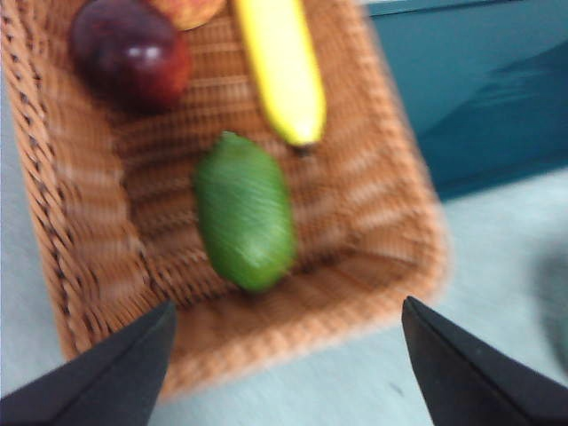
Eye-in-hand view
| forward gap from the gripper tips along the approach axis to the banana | 162mm |
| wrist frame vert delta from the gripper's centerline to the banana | Up 85mm |
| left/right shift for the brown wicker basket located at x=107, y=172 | Left 107mm |
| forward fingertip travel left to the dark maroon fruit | 115mm |
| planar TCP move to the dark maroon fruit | Left 83mm and up 75mm |
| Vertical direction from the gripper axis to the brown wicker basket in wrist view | Up |
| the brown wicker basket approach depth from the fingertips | 123mm |
